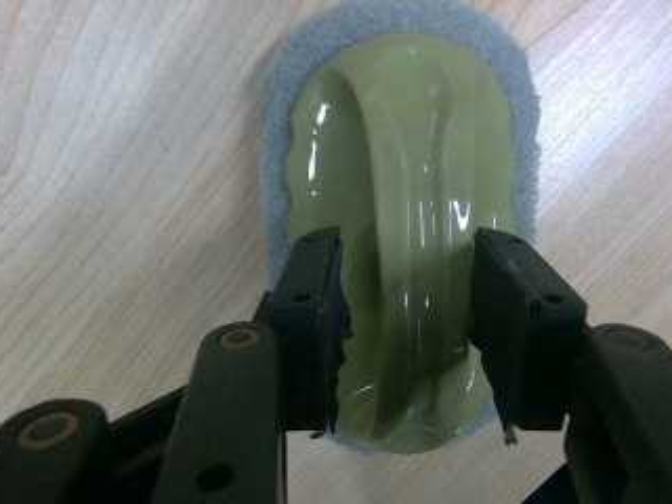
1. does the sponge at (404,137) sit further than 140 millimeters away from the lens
No
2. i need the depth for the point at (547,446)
Around 172 millimeters.
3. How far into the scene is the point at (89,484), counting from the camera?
Roughly 55 millimeters from the viewpoint.
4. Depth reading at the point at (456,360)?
Its depth is about 96 millimeters.
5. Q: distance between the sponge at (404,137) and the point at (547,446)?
Roughly 147 millimeters.
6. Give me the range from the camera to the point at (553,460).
I'd say 173 millimeters.
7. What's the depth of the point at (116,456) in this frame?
64 millimeters from the camera.
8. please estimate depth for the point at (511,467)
Its depth is about 174 millimeters.
